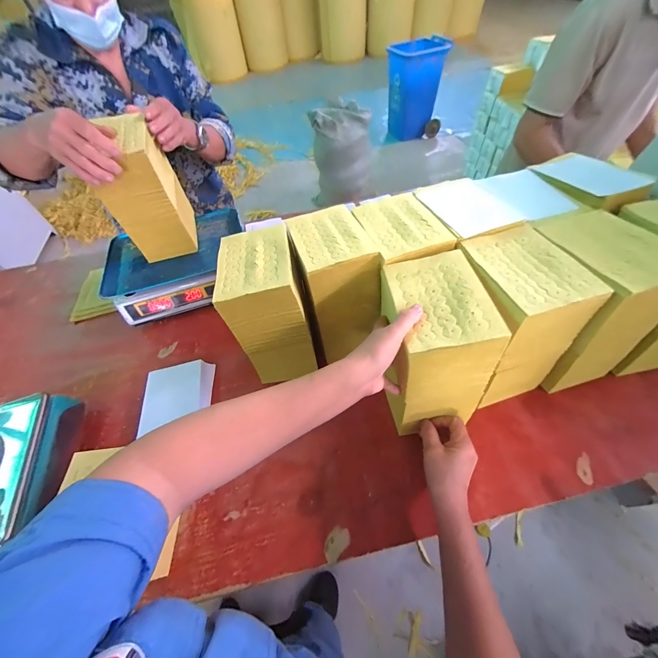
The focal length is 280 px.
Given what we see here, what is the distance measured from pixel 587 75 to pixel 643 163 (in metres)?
0.39

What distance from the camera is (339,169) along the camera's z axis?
214.6 cm

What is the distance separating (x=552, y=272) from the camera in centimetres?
38.4

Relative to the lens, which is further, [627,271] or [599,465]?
[599,465]

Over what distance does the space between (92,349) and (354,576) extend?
1.17 m

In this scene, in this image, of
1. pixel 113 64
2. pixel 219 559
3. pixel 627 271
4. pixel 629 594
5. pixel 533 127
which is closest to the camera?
pixel 627 271

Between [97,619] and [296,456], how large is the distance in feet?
1.12

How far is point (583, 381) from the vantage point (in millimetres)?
507

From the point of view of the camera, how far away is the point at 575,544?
3.423ft

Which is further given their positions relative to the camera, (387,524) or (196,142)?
(196,142)

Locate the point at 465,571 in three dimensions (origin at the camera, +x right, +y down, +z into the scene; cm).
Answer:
(15.8, 28.1, 32.9)

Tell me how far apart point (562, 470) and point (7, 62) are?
1.36m

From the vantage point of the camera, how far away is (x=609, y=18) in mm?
651

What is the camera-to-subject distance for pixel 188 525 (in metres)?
0.45

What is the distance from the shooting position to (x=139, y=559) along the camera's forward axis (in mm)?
203

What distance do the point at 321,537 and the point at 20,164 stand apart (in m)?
0.90

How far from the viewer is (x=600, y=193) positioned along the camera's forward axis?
1.513 feet

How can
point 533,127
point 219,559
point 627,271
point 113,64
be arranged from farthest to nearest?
point 533,127, point 113,64, point 219,559, point 627,271

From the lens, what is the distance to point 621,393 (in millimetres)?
494

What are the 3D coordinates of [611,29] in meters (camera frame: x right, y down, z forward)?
(0.655, -0.695, 0.659)

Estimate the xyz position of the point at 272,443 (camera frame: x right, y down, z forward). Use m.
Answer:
(-0.060, 0.119, 0.297)

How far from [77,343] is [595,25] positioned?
4.755ft

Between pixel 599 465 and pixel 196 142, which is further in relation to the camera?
pixel 196 142
